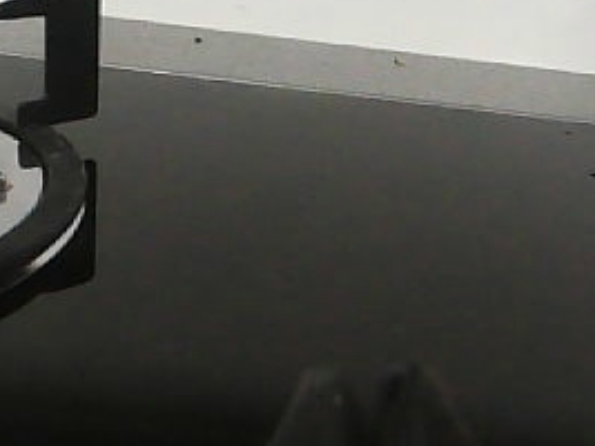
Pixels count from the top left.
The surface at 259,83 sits 50 centimeters from the camera.
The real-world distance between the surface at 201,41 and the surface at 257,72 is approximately 5 centimeters.
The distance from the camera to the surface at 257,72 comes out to 51 centimeters.
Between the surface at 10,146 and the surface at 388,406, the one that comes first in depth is the surface at 388,406.
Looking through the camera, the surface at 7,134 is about 39 centimeters away.
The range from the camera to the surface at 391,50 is 57 centimeters.
